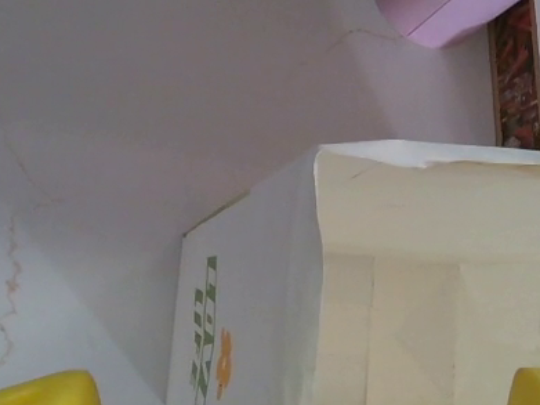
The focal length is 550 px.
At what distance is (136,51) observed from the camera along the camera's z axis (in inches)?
14.51

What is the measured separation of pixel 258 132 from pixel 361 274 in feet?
0.41

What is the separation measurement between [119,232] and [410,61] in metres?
0.26

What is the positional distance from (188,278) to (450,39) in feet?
0.92

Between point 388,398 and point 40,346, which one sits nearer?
point 40,346

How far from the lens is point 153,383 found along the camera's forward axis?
1.118 feet

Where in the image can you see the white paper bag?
[254, 378]

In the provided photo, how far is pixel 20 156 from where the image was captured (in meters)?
0.34

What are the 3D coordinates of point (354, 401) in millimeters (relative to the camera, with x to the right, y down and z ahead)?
(59, 137, 374)

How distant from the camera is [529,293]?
32.3 centimetres

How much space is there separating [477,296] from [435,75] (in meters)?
0.18

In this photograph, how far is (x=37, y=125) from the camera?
345 mm

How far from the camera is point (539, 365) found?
1.013 feet

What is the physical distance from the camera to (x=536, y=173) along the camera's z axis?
0.429ft

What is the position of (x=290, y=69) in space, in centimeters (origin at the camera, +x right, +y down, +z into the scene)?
(1.6, -9.7, 39.7)

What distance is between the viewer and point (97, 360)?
1.097 feet

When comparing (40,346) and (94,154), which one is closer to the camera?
(40,346)

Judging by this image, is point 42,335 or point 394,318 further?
point 394,318
